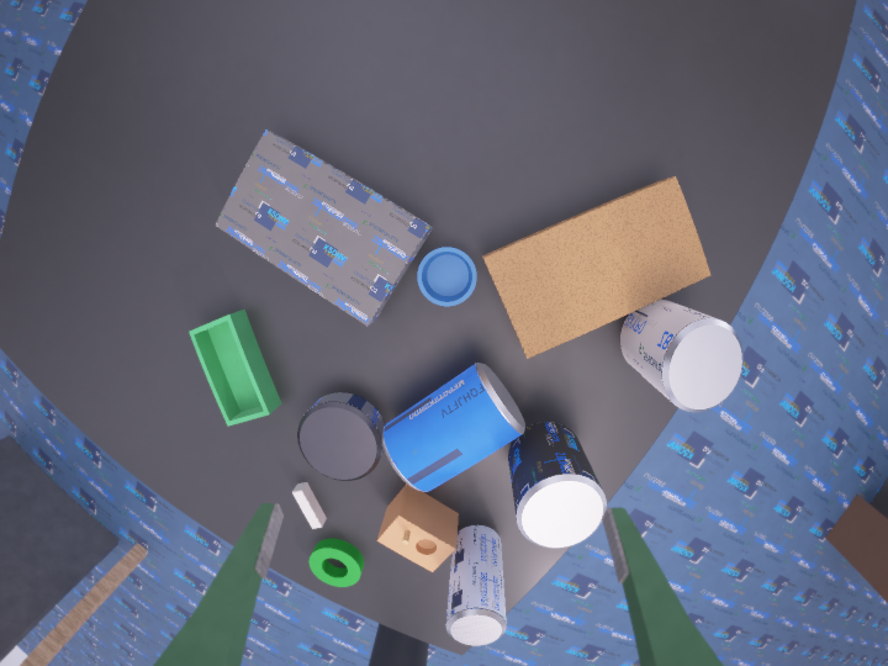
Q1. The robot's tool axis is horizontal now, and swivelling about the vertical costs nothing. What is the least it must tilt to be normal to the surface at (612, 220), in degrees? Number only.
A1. 90

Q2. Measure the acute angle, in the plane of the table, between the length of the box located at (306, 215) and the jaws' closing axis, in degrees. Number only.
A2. 32

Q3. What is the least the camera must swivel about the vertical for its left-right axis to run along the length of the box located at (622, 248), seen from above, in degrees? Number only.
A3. 25

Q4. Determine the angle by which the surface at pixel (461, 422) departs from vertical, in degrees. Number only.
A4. 70

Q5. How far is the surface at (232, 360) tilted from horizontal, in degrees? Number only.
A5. 0

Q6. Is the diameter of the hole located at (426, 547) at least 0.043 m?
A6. No

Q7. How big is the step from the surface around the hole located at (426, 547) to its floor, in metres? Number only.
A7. 0.009

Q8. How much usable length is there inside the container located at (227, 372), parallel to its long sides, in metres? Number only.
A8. 0.095

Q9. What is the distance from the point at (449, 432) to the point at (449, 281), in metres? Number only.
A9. 0.134

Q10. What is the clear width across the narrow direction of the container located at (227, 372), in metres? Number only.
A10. 0.045

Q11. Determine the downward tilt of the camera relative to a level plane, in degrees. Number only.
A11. 77

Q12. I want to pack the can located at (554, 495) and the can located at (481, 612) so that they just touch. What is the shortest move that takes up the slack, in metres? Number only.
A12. 0.067

